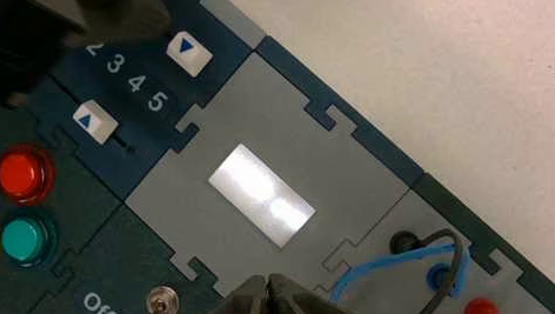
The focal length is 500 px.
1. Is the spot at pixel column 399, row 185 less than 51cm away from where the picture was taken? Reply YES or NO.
YES
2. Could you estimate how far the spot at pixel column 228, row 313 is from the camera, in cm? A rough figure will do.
10cm
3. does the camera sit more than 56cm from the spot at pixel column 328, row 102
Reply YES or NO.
NO
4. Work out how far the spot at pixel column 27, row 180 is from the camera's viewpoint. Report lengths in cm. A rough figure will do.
24cm
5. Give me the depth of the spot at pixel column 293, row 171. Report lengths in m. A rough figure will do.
0.24m
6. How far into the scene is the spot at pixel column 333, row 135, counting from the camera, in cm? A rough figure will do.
24cm
